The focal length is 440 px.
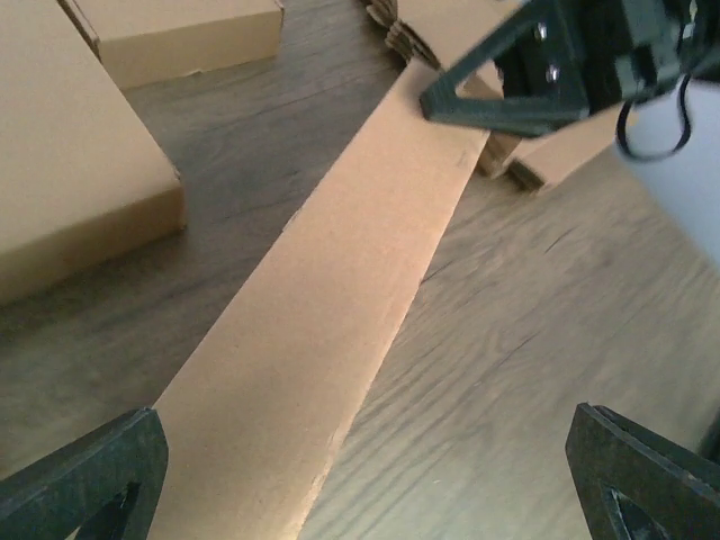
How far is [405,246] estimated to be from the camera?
196 mm

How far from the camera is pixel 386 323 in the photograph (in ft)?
0.58

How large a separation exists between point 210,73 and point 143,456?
0.44 m

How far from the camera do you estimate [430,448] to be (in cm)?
35.3

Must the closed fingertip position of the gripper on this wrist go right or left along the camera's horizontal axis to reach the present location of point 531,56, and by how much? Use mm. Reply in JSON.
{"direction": "right", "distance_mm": 86}

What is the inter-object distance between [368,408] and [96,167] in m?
0.26

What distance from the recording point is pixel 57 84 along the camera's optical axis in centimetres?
31.1

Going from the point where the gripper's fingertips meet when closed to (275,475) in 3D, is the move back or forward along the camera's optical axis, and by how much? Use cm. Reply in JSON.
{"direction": "forward", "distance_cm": 4.2}

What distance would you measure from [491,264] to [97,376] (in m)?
0.36

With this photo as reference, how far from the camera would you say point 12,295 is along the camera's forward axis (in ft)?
0.96

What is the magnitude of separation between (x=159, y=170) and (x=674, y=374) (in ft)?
1.78

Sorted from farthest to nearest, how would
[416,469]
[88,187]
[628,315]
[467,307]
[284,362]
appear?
[628,315], [467,307], [416,469], [88,187], [284,362]

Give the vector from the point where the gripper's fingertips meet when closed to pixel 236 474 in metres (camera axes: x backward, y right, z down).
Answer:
(-0.039, -0.040, 0.027)

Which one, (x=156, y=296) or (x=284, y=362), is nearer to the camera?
(x=284, y=362)

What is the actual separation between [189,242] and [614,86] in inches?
12.16

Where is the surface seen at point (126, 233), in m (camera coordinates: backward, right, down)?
(-0.318, -0.173, -0.029)

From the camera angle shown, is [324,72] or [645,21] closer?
[645,21]

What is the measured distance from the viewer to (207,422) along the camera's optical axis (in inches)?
5.48

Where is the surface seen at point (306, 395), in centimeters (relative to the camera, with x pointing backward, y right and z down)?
(-15.2, -2.0, 4.2)

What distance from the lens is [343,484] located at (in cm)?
32.1

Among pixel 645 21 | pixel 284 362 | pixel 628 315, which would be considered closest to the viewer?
pixel 284 362

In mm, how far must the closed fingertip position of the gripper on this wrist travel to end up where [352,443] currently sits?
257

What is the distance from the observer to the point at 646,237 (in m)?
0.56

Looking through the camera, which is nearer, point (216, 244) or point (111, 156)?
point (111, 156)

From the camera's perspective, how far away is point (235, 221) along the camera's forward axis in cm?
38.1

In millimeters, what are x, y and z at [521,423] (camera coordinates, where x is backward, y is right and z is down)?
(-388, 139, 133)

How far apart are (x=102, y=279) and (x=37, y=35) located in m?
0.19
